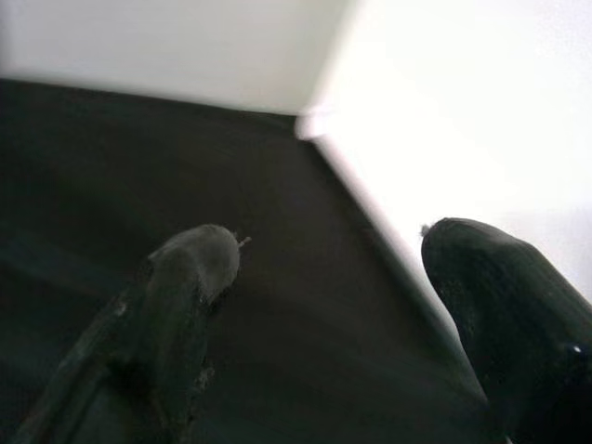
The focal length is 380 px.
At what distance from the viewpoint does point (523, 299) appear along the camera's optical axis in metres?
0.064

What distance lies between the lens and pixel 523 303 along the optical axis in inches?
2.50

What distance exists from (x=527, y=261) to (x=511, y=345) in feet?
0.050

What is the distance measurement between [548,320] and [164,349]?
6.2 centimetres

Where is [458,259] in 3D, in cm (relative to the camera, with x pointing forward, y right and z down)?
(8.1, 3.5, 0.8)

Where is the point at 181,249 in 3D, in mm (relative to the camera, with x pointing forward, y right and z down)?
(78, -24, 6)

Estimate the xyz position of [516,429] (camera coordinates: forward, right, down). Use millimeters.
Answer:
(65, 38, 36)

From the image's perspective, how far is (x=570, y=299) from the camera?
6.1 cm

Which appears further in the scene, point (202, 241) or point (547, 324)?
point (202, 241)

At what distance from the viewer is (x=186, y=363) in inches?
2.69

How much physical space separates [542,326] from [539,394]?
11 mm

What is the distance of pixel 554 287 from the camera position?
63 mm

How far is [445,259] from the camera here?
0.086m

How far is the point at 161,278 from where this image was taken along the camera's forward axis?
0.225ft

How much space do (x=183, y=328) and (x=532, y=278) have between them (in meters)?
0.062

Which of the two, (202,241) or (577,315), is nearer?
(577,315)

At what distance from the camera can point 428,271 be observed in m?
0.095

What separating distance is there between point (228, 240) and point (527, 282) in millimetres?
67

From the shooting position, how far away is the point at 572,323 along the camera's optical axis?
5.8 cm

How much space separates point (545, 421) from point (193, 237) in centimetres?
7.6
